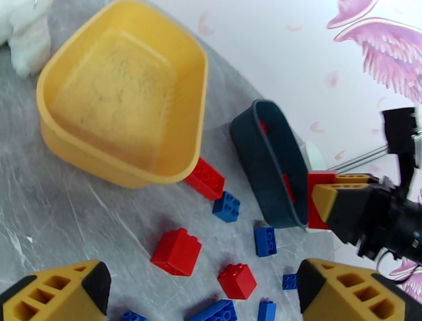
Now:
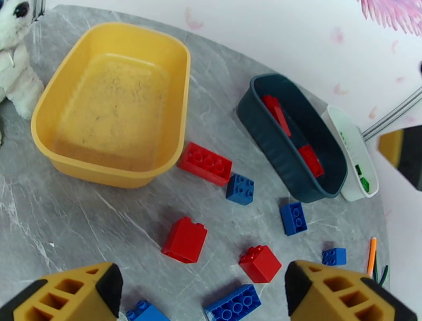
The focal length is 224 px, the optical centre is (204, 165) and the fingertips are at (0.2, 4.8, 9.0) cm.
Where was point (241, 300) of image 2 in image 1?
[222, 314]
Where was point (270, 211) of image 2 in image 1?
[247, 231]
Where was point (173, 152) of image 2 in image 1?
[189, 161]
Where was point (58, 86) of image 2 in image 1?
[72, 49]
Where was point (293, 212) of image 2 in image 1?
[267, 235]
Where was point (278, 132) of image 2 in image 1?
[269, 157]
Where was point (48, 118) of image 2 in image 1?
[52, 82]
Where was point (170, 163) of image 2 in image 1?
[186, 173]
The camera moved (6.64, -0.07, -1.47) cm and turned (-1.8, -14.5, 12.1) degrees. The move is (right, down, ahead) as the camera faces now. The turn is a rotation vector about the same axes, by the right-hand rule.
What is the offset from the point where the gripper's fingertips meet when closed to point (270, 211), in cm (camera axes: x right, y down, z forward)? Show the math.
In image 1: (247, 231)
Lens distortion: small
Without the rotation = (247, 231) rotated by (1.8, 14.5, -12.1) degrees = (323, 212)
Disparity in x = 323 - 270 = 53 px
Pixels from centre = 323 - 204 = 119 px
Depth = (focal length * move right - pixels from centre * move ahead) / disparity = (224 * 6.64 - 119 * (-1.47)) / 53 = (1487.36 - (-174.93)) / 53 = 1662.29 / 53 = 31.4 cm
Right of the camera ≈ 9.8 cm
Down from the camera ≈ 6.8 cm
Offset = (right, down, depth) - fingertips = (9.8, 6.8, 31.4) - (0.2, 4.8, 9.0) = (9.6, 2.0, 22.4) cm
Between the fingers? no
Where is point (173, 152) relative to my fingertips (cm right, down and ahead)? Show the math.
In image 1: (189, 161)
Lens distortion: small
Without the rotation = (189, 161) rotated by (1.8, 14.5, -12.1) degrees = (245, 151)
Disparity in x = 245 - 173 = 72 px
Pixels from centre = 245 - 204 = 41 px
Depth = (focal length * move right - pixels from centre * move ahead) / disparity = (224 * 6.64 - 41 * (-1.47)) / 72 = (1487.36 - (-60.27)) / 72 = 1547.63 / 72 = 21.5 cm
Right of the camera = (x - centre x) * depth / focal length = (173 - 204) * 21.5 / 224 = -3.0 cm
Down from the camera = (y - centre y) * depth / focal length = (152 - 165) * 21.5 / 224 = -1.2 cm
Offset = (right, down, depth) - fingertips = (-3.0, -1.2, 21.5) - (0.2, 4.8, 9.0) = (-3.2, -6.0, 12.5) cm
Between the fingers? no
